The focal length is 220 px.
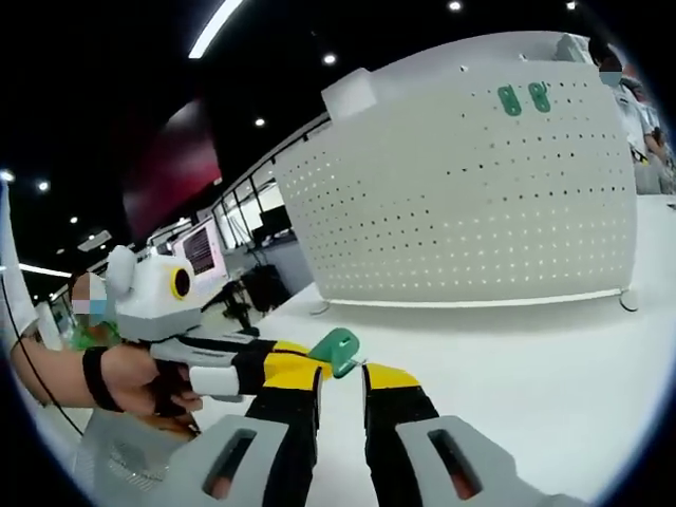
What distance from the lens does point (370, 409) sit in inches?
2.75

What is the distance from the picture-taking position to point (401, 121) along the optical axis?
0.941 feet

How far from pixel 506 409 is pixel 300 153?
54.1cm

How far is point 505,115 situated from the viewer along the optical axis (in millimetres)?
192

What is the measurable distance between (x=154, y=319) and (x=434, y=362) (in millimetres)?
319

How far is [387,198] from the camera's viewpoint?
36.2 cm

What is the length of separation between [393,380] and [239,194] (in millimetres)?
6436

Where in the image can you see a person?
(618, 73)

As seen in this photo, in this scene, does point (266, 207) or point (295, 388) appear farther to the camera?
point (266, 207)

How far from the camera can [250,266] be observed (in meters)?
2.869

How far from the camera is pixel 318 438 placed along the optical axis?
8.15 inches

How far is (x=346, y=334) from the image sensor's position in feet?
0.498

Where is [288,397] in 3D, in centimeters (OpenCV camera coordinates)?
(-2.0, 5.1, 7.0)

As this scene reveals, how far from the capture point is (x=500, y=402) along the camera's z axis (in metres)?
0.161

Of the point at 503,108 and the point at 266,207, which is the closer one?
the point at 503,108

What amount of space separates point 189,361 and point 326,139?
40.2cm

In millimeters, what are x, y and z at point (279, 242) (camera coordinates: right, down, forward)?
(-737, -220, 2572)

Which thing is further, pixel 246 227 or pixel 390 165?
pixel 246 227
